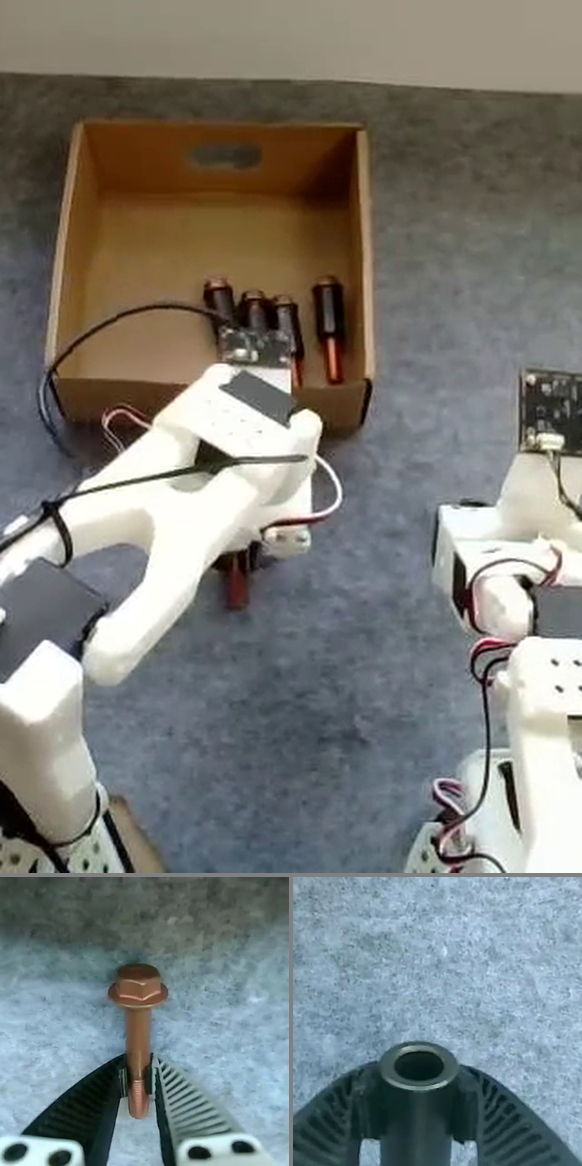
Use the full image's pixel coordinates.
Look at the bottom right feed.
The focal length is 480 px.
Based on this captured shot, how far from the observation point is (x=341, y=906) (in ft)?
0.56

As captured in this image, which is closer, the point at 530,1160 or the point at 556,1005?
the point at 530,1160

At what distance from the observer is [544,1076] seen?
0.16 m

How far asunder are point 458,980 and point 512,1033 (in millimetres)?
25

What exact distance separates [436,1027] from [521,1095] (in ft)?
0.12

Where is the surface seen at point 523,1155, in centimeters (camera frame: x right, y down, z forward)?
(1.7, 2.6, 9.5)

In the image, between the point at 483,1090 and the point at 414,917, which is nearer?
the point at 483,1090

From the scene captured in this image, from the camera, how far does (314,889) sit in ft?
0.56

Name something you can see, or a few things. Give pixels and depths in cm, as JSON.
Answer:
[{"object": "black sleeve", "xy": [416, 1105], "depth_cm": 11.0}]

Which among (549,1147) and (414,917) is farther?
(414,917)

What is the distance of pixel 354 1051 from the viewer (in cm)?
16.5

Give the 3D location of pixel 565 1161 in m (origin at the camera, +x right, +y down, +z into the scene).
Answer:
(0.024, 0.026, 0.093)

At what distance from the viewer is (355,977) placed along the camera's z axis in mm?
167

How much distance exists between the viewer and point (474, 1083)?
0.378 feet

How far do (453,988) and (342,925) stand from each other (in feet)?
0.15

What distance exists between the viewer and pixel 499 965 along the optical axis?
16.3 cm

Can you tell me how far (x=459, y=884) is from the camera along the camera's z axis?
166 millimetres

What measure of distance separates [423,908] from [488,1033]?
0.160 ft
